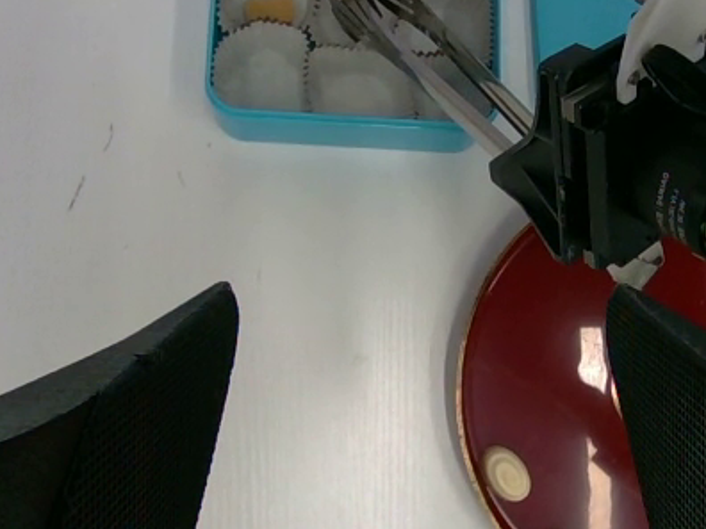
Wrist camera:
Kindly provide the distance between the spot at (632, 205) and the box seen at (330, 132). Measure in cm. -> ~22.7 centimetres.
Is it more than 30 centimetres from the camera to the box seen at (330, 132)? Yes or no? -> Yes.
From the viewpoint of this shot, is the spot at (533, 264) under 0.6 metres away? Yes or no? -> Yes.
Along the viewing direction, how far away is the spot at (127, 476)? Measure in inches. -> ~4.1 inches.
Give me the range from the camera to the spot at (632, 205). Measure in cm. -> ~26.9 centimetres.
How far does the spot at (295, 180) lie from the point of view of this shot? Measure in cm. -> ~47.8 centimetres.
